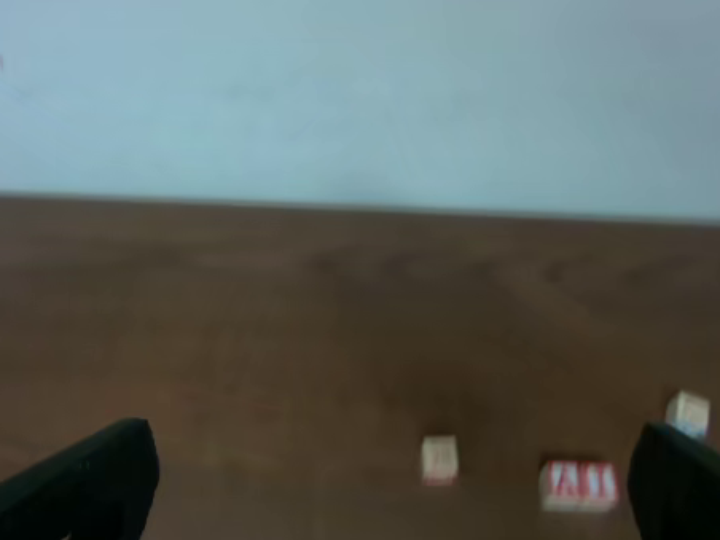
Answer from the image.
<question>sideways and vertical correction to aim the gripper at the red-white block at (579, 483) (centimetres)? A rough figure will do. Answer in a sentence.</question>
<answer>The end effector points straight at the red-white block at (579, 483) after shifting 17 cm right and 31 cm down.</answer>
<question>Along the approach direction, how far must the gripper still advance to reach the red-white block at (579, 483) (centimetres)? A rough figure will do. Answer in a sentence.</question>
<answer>Depth-wise, along the approach, the red-white block at (579, 483) lies in front of the fingers by 26 cm.</answer>
